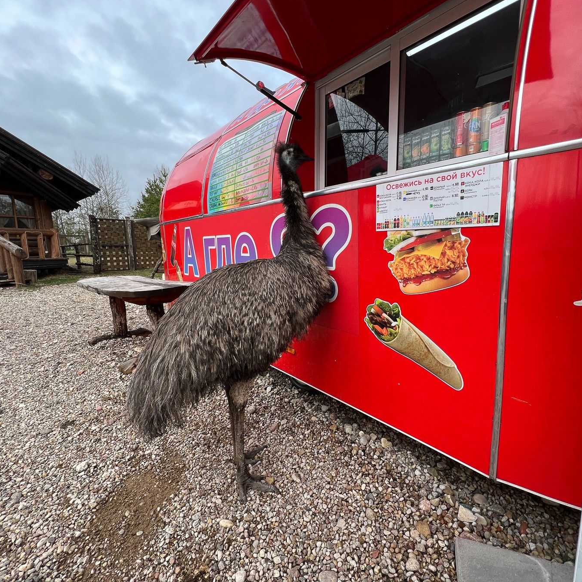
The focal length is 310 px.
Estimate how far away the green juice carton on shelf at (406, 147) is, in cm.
222.9
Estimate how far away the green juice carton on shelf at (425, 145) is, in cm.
210.4
